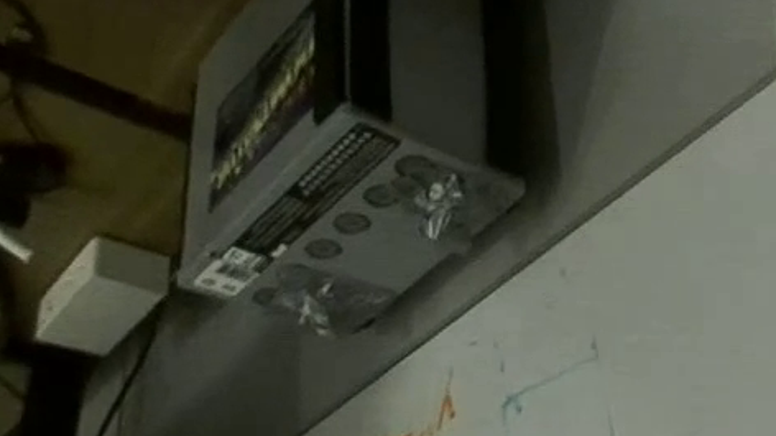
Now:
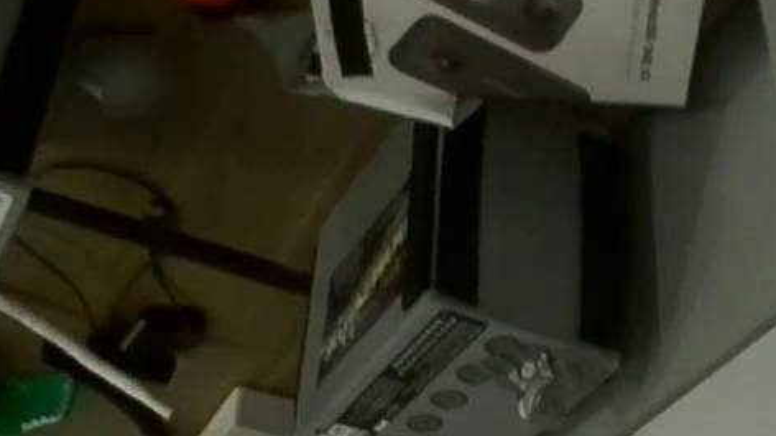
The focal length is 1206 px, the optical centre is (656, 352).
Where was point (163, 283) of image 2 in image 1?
[23, 117]
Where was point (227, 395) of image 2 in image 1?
[84, 245]
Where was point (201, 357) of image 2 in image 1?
[58, 203]
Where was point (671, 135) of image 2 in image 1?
out of view
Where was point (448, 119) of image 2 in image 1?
out of view
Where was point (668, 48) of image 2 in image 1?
out of view
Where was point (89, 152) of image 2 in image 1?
out of view
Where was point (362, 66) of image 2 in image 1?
out of view
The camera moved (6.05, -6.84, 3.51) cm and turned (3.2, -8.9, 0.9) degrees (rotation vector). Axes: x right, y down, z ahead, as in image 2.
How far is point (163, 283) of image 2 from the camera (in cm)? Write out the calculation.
In image 1: (23, 117)
Lens distortion: small
Without the rotation = (23, 117) rotated by (-3.2, 8.9, -0.9) degrees = (247, 207)
Parallax in x = 247 − 163 = 84 px
Pixels from centre = 247 − 656 = -409 px
Depth = (focal length × move right − pixels from centre × move ahead) / parallax = (1206 × 6.05 − (-409) × 3.51) / 84 = (7296.3 − (-1435.59)) / 84 = 8731.89 / 84 = 104.0 cm
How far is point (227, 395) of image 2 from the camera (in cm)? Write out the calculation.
In image 1: (84, 245)
Lens distortion: small
Without the rotation = (84, 245) rotated by (-3.2, 8.9, -0.9) degrees = (300, 324)
Parallax in x = 300 − 227 = 73 px
Pixels from centre = 300 − 656 = -356 px
Depth = (focal length × move right − pixels from centre × move ahead) / parallax = (1206 × 6.05 − (-356) × 3.51) / 73 = (7296.3 − (-1249.56)) / 73 = 8545.86 / 73 = 117.1 cm
